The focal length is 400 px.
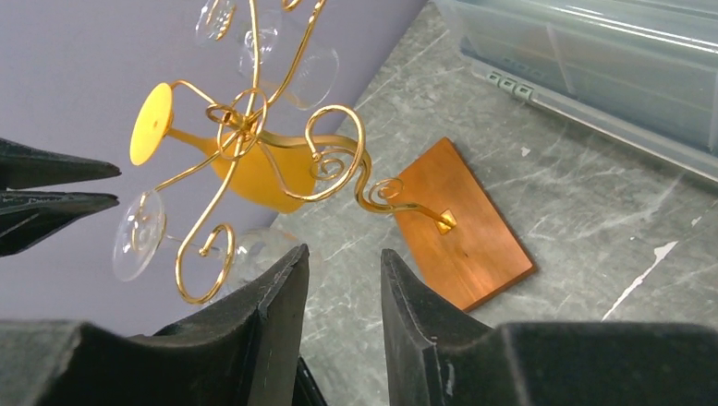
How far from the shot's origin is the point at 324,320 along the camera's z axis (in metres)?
0.613

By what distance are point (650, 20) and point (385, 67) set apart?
487 millimetres

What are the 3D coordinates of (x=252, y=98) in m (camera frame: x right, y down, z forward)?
(-0.079, -0.078, 0.297)

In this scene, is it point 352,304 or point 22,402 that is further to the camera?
point 352,304

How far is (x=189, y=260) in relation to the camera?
0.765 meters

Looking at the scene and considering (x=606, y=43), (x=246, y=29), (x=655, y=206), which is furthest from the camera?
(x=655, y=206)

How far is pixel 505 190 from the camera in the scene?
19.21 inches

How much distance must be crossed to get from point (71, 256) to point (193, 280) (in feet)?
0.706

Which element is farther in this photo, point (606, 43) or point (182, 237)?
point (182, 237)

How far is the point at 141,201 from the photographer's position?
12.04 inches

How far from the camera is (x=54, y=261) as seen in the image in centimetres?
63.7

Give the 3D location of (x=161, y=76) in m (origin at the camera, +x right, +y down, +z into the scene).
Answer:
(-0.281, -0.180, 0.566)

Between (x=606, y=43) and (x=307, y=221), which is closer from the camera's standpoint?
(x=606, y=43)

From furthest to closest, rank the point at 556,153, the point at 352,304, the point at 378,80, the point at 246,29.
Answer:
the point at 378,80 → the point at 352,304 → the point at 556,153 → the point at 246,29

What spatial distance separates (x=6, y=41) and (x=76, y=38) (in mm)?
68

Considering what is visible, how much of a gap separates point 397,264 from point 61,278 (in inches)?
29.31

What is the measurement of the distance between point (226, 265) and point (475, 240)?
1.065 ft

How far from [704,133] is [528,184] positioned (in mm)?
209

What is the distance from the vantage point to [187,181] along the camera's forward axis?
0.673 m

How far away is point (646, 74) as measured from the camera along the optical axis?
26.4 centimetres

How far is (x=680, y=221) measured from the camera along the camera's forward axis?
14.50 inches

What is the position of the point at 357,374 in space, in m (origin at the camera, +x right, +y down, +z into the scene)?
(-0.003, 0.234, 0.545)

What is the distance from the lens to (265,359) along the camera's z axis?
8.4 centimetres
